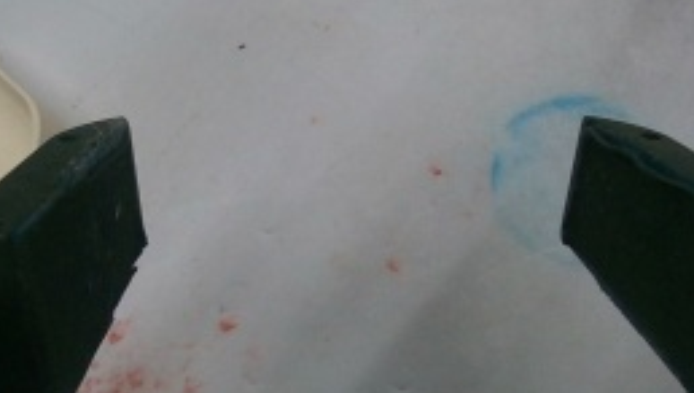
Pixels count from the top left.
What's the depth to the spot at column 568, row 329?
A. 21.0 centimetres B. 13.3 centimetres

B

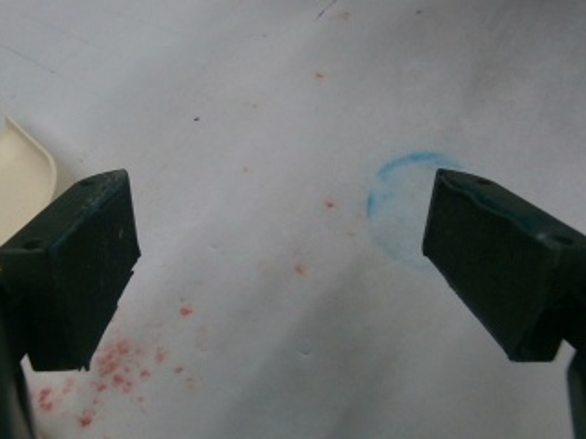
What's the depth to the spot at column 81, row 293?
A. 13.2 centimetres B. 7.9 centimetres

B

